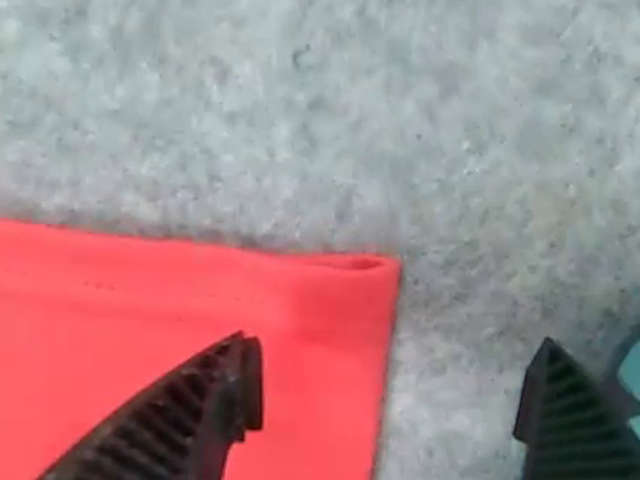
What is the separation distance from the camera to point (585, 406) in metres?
0.106

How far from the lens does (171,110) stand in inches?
4.82

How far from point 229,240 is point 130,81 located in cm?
3.3

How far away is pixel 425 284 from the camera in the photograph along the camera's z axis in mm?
136

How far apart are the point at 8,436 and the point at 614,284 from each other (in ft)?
0.421

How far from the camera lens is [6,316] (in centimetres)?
13.6

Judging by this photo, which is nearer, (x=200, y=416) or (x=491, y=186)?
(x=200, y=416)

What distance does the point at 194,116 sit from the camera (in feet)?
0.403

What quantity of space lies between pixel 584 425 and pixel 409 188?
1.99 inches

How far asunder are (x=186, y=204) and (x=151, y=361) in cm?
3.4

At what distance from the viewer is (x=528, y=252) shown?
134 mm

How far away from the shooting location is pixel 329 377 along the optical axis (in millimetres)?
142

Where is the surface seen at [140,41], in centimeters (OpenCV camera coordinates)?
(-3.0, -3.3, 11.8)

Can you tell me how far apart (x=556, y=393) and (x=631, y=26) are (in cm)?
6.2

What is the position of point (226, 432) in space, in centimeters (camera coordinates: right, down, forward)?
(-1.6, 3.2, 11.4)

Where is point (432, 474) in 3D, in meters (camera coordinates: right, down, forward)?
(0.025, 0.053, 0.154)

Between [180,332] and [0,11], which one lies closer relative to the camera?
[0,11]

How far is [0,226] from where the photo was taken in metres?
0.128

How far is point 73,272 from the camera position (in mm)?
132

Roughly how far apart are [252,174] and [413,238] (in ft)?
0.108

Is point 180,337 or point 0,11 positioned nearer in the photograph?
point 0,11
